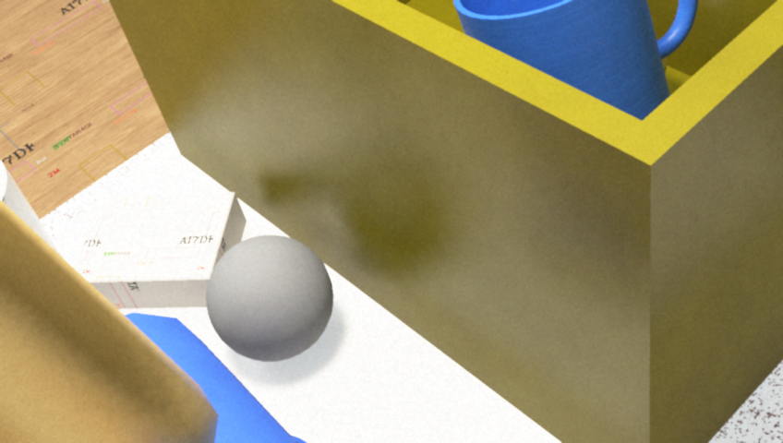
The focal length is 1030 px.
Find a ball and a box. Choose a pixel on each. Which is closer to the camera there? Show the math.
Ball: pixel (270, 298), depth ≈ 50.8 cm
Box: pixel (159, 247), depth ≈ 59.0 cm
Depths: 50.8 < 59.0
Answer: ball
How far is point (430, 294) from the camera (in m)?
0.50
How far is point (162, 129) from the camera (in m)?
1.76
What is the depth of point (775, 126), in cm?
35.4
